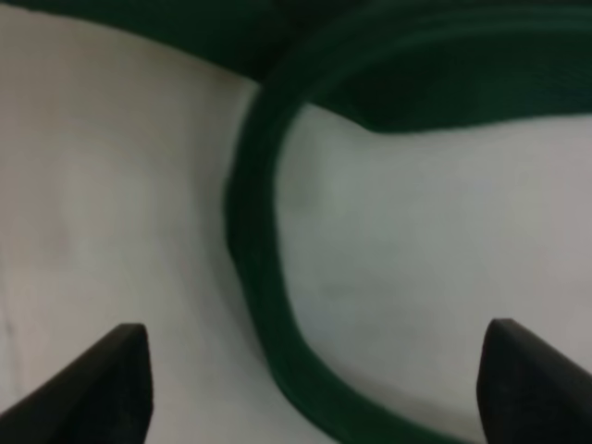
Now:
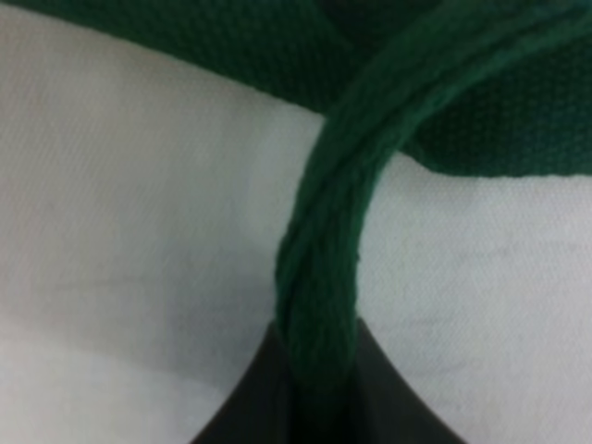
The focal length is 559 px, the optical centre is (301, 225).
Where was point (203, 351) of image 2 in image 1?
[200, 280]
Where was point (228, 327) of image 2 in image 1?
[218, 263]
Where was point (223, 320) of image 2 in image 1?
[214, 257]
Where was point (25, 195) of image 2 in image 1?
[76, 169]
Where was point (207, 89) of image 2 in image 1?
[200, 94]
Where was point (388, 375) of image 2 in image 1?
on the gripper
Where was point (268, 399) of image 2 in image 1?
on the gripper
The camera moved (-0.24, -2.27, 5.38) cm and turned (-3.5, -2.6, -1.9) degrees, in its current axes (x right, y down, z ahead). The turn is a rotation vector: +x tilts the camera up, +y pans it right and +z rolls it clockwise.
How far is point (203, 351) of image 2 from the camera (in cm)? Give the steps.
In image 1: (200, 280)
Lens distortion: small
With the camera's turn undone = (200, 280) rotated by (3.5, 2.6, 1.9) degrees = (225, 242)
Disparity in y = 242 - 351 = -109 px
Pixels from centre = 242 - 225 = 17 px
Depth = (focal length × move down - pixels from centre × move ahead) / disparity = (559 × (-2.27) - 17 × 5.38) / (-109) = (-1268.93 - 91.46) / (-109) = -1360.39 / (-109) = 12.5 cm
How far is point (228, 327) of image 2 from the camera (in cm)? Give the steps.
In image 1: (218, 263)
Lens distortion: small
With the camera's turn undone = (218, 263) rotated by (3.5, 2.6, 1.9) degrees = (243, 226)
Disparity in y = 226 - 327 = -101 px
Pixels from centre = 226 - 225 = 1 px
Depth = (focal length × move down - pixels from centre × move ahead) / disparity = (559 × (-2.27) - 1 × 5.38) / (-101) = (-1268.93 - 5.38) / (-101) = -1274.31 / (-101) = 12.6 cm
